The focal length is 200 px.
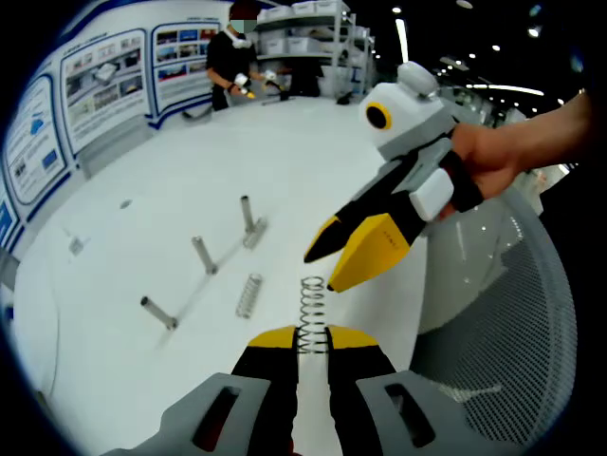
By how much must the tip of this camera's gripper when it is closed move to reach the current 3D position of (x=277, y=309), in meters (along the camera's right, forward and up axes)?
(-0.035, 0.086, -0.023)

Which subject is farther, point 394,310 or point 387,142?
point 394,310

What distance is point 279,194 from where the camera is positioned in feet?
1.147

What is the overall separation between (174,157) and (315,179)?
0.456m

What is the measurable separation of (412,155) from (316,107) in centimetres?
111.6

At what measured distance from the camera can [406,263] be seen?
0.814ft

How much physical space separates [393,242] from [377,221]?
1.5 centimetres

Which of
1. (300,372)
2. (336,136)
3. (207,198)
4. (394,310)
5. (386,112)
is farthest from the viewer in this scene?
(336,136)

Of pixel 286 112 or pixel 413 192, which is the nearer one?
pixel 413 192

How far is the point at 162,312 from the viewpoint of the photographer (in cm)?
15.2

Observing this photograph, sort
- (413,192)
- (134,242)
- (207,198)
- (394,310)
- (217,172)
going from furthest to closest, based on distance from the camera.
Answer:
(217,172)
(207,198)
(134,242)
(394,310)
(413,192)

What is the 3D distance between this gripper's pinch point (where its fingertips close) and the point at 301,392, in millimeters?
89

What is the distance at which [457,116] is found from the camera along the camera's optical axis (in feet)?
2.522

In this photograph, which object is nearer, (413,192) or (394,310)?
(413,192)

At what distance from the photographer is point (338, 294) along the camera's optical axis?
21.6cm

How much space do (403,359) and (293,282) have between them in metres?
0.151

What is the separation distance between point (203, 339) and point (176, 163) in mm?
488

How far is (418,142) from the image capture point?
0.423 ft

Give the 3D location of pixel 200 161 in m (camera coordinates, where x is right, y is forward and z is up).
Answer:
(-0.282, 0.458, 0.190)

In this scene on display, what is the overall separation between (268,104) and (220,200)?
107.4 centimetres

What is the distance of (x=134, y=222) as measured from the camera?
0.283m

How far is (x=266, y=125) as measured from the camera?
0.683 metres

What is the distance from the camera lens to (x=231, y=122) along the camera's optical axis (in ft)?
2.500

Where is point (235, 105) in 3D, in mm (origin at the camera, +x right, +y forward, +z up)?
(-499, 1146, 885)

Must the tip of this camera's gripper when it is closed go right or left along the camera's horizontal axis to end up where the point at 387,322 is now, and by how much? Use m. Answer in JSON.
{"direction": "right", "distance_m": 0.084}

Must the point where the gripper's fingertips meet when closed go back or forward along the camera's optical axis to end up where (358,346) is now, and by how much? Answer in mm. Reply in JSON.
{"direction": "back", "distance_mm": 37}

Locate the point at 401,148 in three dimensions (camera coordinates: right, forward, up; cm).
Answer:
(8.1, 14.9, 7.2)
